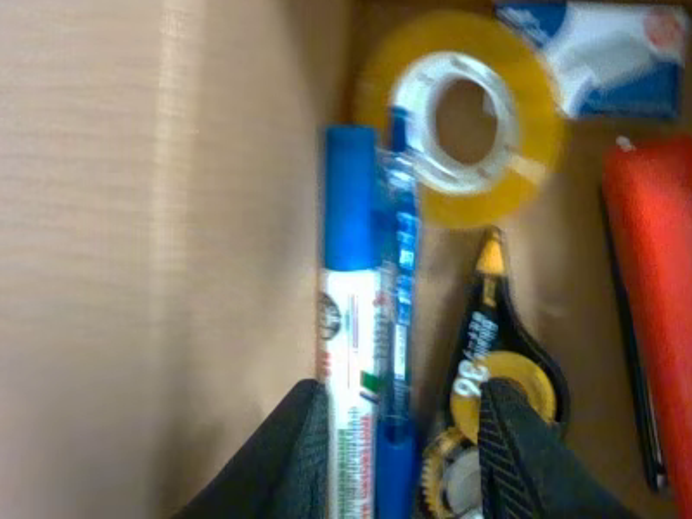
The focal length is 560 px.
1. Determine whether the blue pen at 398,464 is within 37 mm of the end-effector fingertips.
Nope.
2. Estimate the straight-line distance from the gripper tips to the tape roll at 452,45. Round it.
0.09 m.
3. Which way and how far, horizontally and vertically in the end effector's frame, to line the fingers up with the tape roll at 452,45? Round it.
Right 0.01 m, up 0.05 m.
